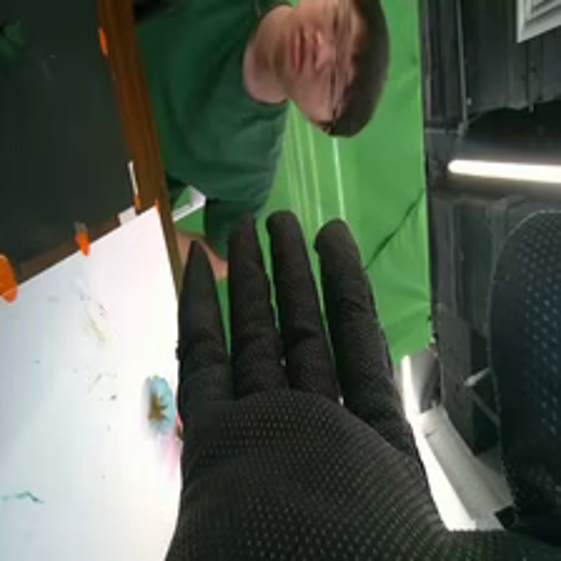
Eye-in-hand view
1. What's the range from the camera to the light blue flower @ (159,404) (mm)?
323 mm.
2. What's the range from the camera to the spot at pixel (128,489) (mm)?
262 mm.
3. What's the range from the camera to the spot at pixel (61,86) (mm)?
248 mm.
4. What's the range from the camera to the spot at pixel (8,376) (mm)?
165 mm.
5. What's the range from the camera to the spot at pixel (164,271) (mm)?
421 mm.
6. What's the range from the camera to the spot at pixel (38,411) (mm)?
181 mm.
